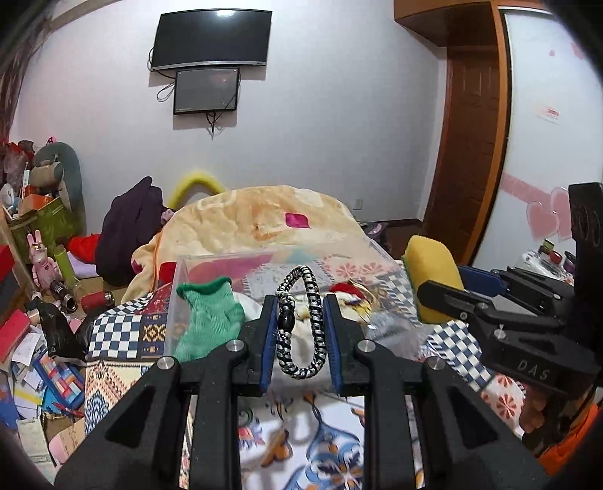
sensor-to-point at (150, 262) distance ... 54.3 cm
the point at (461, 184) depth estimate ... 171.8 cm
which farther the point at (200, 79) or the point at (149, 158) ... the point at (149, 158)
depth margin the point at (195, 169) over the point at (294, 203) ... 50.6 cm
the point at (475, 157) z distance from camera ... 150.6 cm
